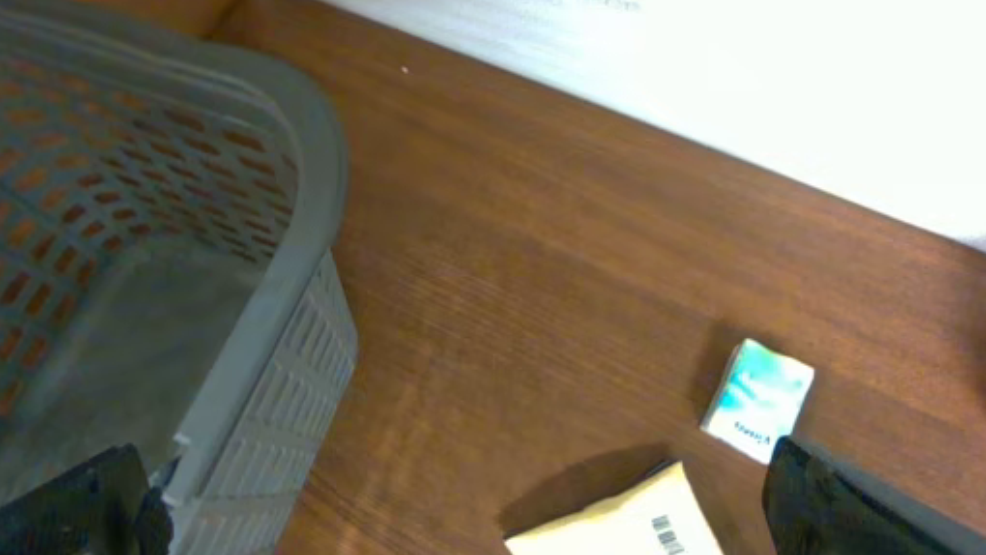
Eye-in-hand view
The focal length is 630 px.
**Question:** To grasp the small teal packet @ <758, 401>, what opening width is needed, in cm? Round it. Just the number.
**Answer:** 6

